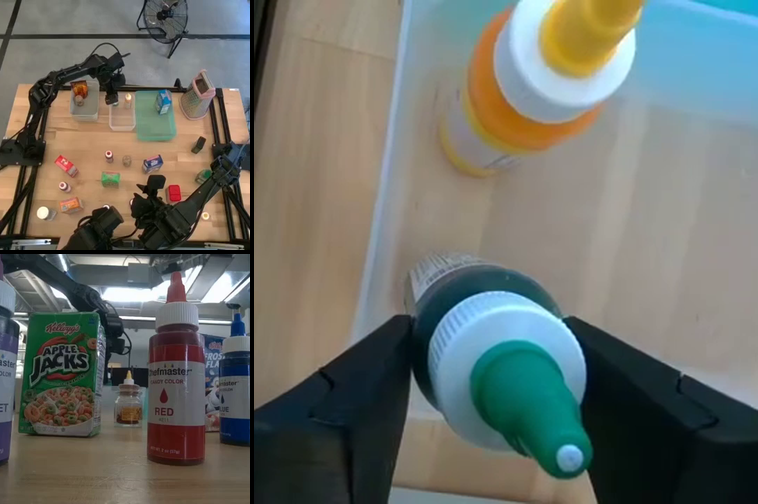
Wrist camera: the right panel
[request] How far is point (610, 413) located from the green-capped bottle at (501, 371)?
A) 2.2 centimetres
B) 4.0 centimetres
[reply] A)
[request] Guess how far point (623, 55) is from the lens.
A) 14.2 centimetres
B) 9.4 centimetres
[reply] B)
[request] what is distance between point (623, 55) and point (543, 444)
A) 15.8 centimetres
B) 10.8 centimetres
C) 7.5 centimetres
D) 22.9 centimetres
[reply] C)
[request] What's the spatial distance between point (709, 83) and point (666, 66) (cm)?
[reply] 2.1 centimetres
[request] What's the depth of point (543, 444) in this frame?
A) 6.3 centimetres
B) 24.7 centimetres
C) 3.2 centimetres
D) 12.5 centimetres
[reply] A)
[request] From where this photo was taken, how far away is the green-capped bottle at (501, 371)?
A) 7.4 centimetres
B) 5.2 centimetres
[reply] A)
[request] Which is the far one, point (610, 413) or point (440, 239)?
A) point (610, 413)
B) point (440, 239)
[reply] B)
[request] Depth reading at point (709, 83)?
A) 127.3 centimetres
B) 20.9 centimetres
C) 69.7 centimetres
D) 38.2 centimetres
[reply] B)
